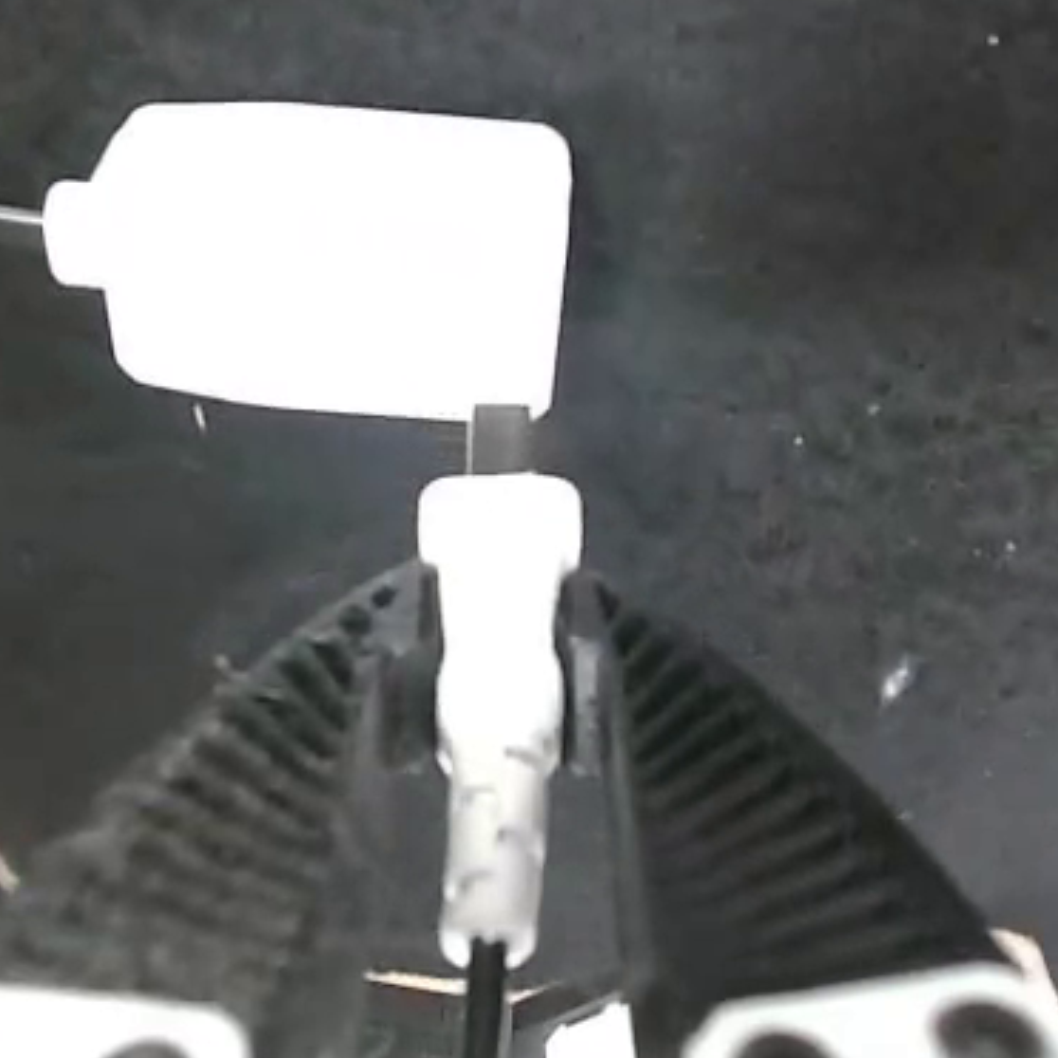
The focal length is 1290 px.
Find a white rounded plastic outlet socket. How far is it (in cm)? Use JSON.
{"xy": [328, 257], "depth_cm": 13.4}
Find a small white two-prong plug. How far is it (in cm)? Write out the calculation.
Pixel: (499, 715)
Opposite edges: (500, 476), (500, 939)
Apparent span = 939 - 476 = 463 px
Real span ~ 4.3 cm
Distance = focal length * real span / apparent span = 1290 * 4.3 / 463 = 12.0 cm
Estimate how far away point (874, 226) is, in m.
0.15
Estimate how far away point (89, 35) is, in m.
0.14
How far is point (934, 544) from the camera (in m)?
0.18
